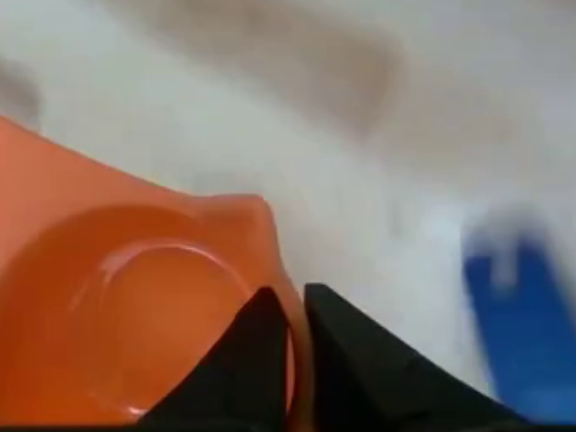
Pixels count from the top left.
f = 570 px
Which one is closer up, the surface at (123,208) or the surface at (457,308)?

the surface at (123,208)

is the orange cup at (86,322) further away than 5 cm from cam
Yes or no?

yes

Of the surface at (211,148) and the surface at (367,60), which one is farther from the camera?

the surface at (211,148)

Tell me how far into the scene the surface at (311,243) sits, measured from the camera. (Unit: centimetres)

23 cm

